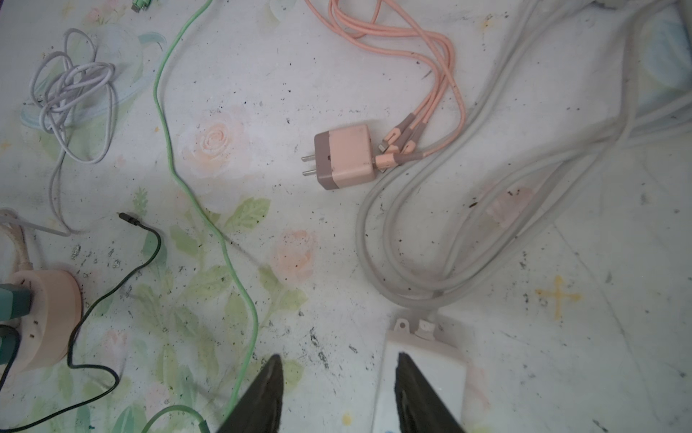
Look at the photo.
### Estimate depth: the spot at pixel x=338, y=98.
9.1 inches

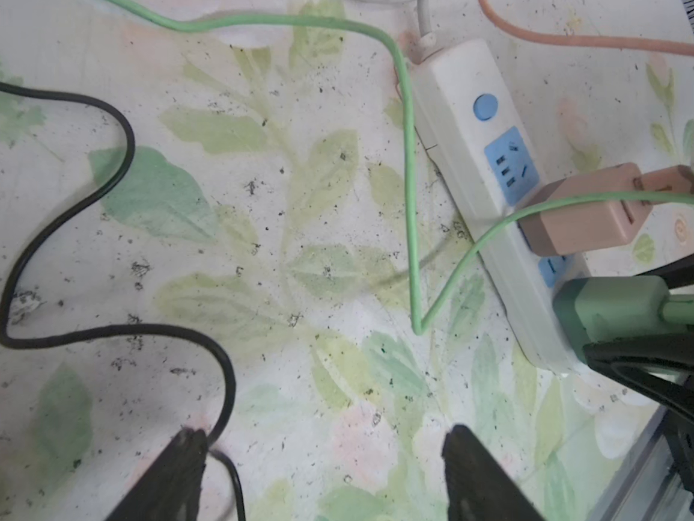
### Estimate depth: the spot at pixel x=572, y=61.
12.9 inches

